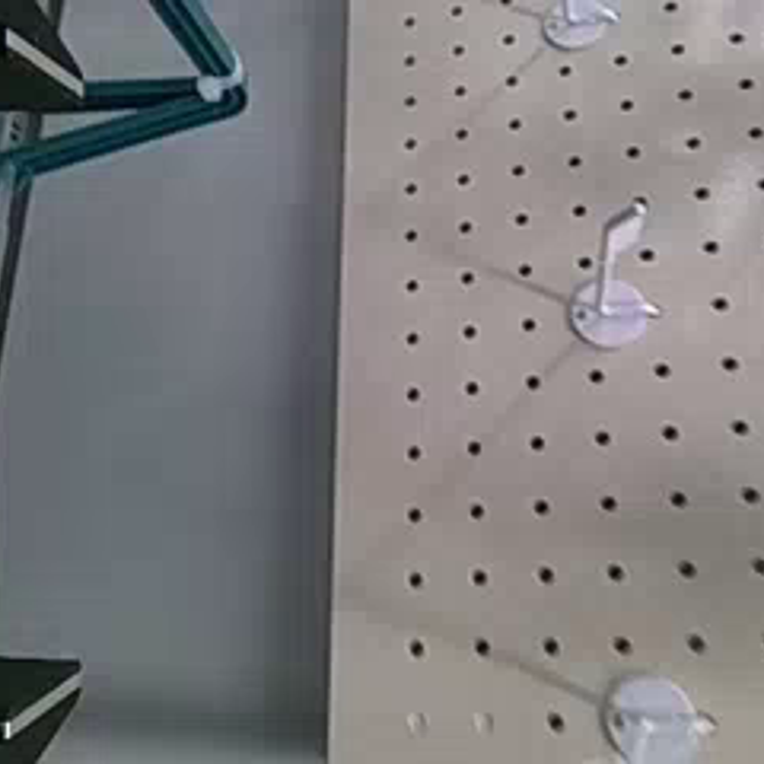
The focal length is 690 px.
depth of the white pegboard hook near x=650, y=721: 267 millimeters
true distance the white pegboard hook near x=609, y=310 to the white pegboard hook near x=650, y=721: 175 millimeters
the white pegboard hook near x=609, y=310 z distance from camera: 320 millimeters
